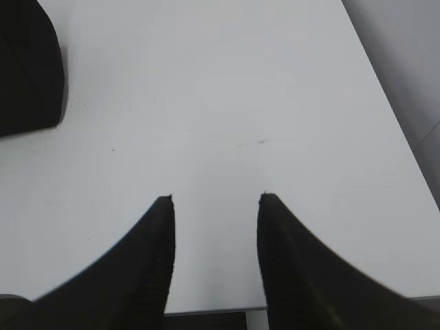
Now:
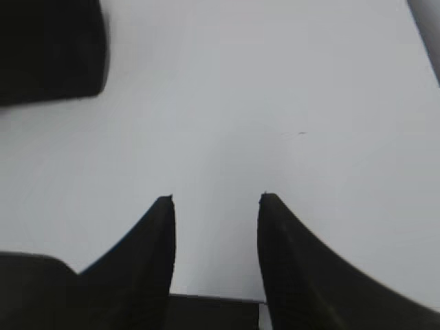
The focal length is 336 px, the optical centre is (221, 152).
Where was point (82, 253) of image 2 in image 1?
[46, 284]
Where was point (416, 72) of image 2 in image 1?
[356, 75]
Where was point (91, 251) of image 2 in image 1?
[56, 281]
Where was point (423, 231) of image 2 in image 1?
[378, 219]
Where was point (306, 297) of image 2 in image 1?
on the gripper
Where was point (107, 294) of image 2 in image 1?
on the gripper
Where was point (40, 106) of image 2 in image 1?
out of view
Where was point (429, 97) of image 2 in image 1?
[370, 96]
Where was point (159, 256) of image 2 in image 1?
on the gripper
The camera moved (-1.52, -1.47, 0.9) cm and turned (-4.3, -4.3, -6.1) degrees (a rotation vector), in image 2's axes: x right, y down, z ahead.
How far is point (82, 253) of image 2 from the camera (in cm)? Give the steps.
Match in image 1: (46, 284)
Lens distortion: small
Corrected for the turn = (46, 284) rotated by (4.3, 4.3, 6.1) degrees = (70, 235)
Parallax in y = 235 - 253 = -18 px
Pixels from centre = 235 - 152 = 83 px
Depth = (focal length · move down - pixels from centre · move ahead) / parallax = (336 · (-1.47) - 83 · 0.9) / (-18) = (-493.92 - 74.7) / (-18) = -568.62 / (-18) = 31.6 cm
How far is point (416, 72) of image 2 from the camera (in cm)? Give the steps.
Match in image 1: (356, 75)
Lens distortion: small
Corrected for the turn = (356, 75) rotated by (4.3, 4.3, 6.1) degrees = (399, 62)
Parallax in x = 399 - 416 = -17 px
Pixels from centre = 399 - 221 = 178 px
Depth = (focal length · move right - pixels from centre · move ahead) / parallax = (336 · (-1.52) - 178 · 0.9) / (-17) = (-510.72 - 160.2) / (-17) = -670.92 / (-17) = 39.5 cm
